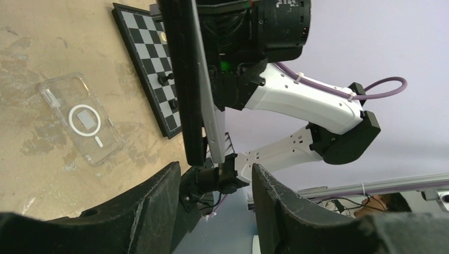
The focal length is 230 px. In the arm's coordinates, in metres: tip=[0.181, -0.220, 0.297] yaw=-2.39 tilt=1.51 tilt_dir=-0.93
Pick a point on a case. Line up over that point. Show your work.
Case: pixel (69, 95)
Going straight down, the gripper lands at: (0, 217)
Offset right in the image ~ 0.001 m
Offset up in the image ~ 0.190 m
Image right, in the arm's axes = (cos(yaw), sin(yaw)) = (cos(-2.39), sin(-2.39)) = (-0.731, -0.683)
Image up, in the arm's axes = (-sin(yaw), cos(yaw)) = (0.683, -0.731)
Move = offset right * image right + offset up * image up = 0.001 * (-0.731, -0.683) + 0.190 * (0.683, -0.731) = (0.129, -0.140) m
Target = tip + move = (0.181, -0.220) + (0.129, -0.140) = (0.310, -0.360) m
Length of the move = sqrt(0.129**2 + (-0.140)**2) = 0.190 m
Lined up already (within 0.02 m)? 0.190 >= 0.02, so no
